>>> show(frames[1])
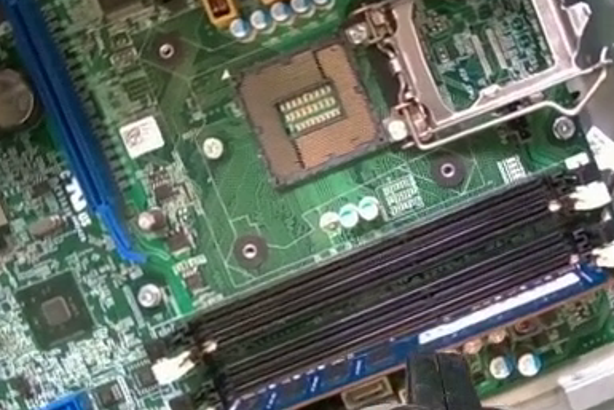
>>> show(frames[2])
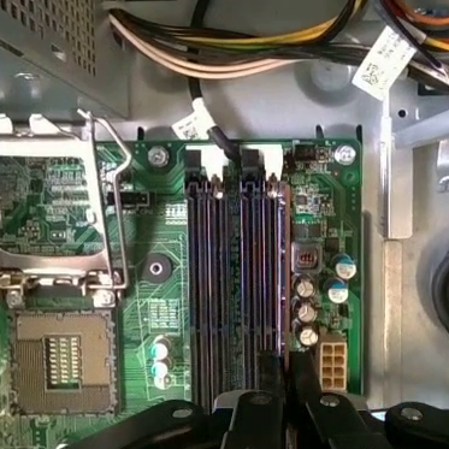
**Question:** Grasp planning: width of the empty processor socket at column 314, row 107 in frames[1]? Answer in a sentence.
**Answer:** I'd estimate 39 millimeters.

